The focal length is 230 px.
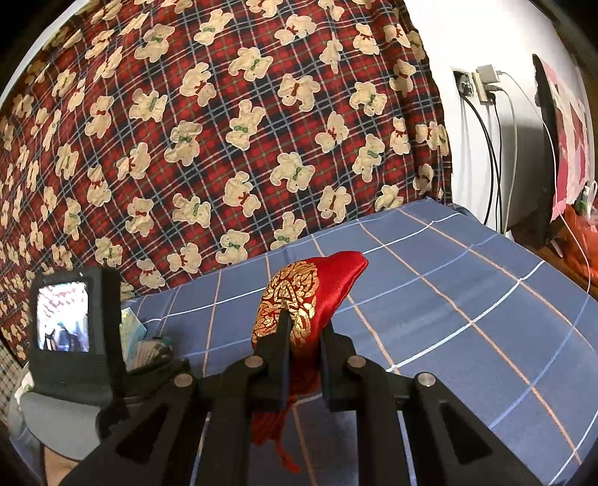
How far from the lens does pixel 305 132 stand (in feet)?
1.117

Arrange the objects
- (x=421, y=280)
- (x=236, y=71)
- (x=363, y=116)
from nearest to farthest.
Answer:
(x=421, y=280) → (x=236, y=71) → (x=363, y=116)

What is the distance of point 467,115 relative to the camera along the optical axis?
14.72 inches

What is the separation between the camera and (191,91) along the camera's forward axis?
0.263 m

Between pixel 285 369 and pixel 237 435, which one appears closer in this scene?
pixel 237 435

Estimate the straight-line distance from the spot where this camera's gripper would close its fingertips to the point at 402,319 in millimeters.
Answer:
128

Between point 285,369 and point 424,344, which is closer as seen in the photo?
point 285,369

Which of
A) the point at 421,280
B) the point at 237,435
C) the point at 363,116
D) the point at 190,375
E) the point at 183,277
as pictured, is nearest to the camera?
the point at 237,435

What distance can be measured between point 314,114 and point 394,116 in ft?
0.528

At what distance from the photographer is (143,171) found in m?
0.297

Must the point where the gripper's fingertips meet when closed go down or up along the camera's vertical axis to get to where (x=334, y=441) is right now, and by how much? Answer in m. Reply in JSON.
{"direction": "down", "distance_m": 0.096}

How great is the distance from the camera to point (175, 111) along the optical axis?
0.271 m

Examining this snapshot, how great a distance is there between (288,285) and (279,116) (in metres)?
0.318

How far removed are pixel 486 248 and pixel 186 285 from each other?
1.643ft

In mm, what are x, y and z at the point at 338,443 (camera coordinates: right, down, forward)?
(26, 132, 123)

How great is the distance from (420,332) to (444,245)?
0.159 meters

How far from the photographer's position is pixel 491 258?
0.727ft

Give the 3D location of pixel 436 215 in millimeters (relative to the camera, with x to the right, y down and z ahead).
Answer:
(242, -75, 356)

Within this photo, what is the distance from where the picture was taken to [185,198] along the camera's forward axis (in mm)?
347

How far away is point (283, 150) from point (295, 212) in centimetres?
11.4

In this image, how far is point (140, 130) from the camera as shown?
0.263m

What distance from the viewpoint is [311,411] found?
15.2 cm

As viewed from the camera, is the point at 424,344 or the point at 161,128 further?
the point at 161,128

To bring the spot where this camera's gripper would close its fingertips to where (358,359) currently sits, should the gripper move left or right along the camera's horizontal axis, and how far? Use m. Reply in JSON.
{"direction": "right", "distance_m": 0.020}

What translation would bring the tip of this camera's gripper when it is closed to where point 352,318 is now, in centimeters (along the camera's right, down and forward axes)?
(5.2, 2.7, 10.1)

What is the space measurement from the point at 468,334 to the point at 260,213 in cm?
35.7

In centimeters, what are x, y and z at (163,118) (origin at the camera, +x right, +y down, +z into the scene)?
(-22.2, -22.4, 26.9)
